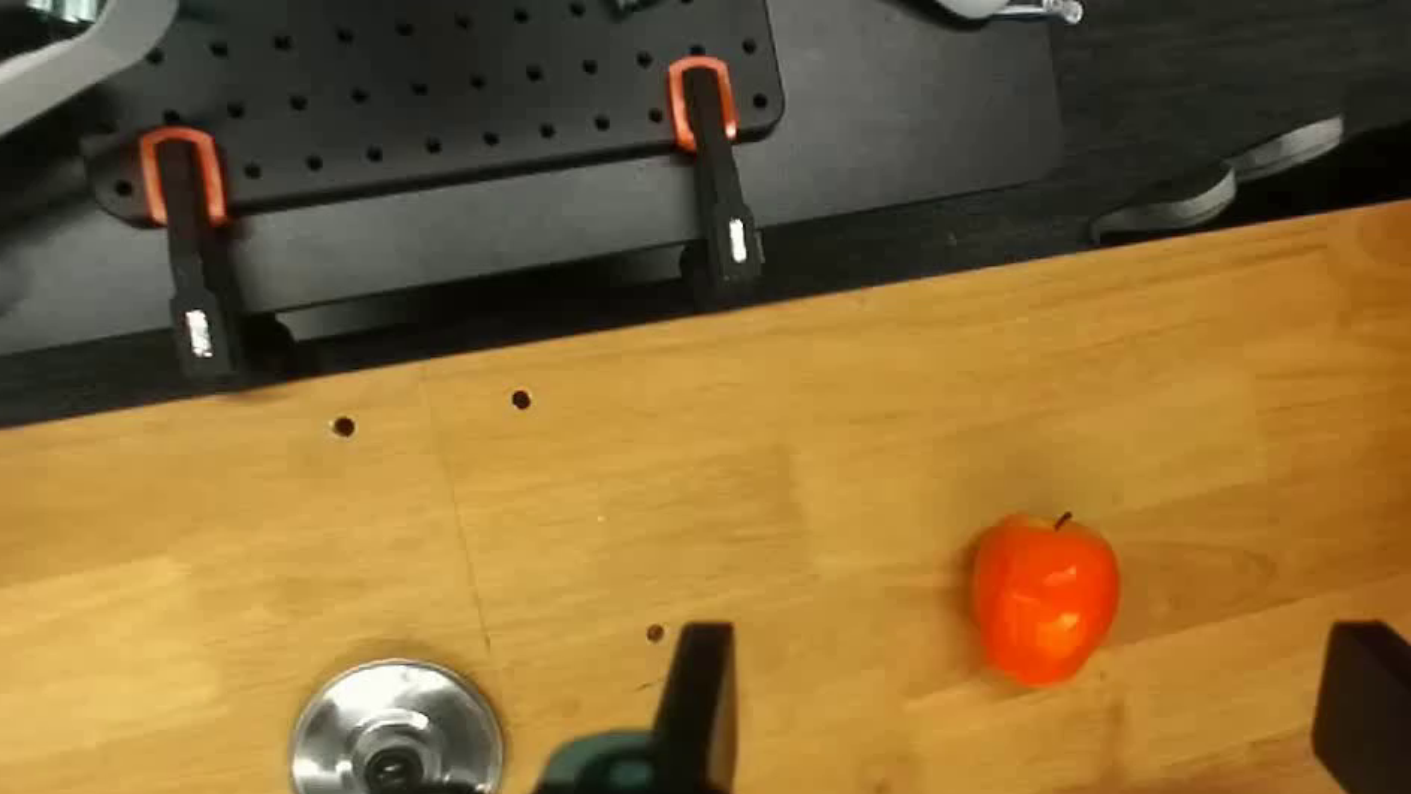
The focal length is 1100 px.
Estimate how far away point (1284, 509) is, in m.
0.634
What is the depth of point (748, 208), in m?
0.498
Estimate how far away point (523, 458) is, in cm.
52.6
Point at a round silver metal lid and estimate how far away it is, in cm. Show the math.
Pixel: (395, 727)
Edges: (290, 762), (491, 713)
Apparent span = √((491 - 290)² + (762 - 713)²) = 207 px
Real span ≈ 9.1 cm
Distance from the camera = focal length × real span / apparent span = 1100 × 9.1 / 207 = 48.4 cm
